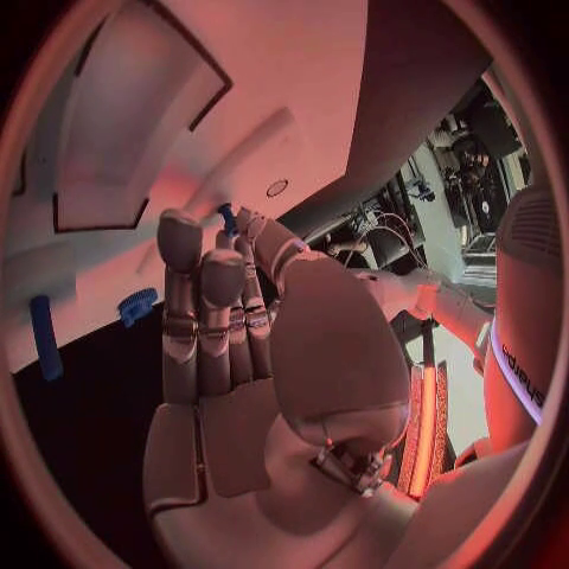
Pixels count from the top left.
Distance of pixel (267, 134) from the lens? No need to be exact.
8 cm.

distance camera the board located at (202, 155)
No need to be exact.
7 cm.

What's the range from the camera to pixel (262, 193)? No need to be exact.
14 cm.

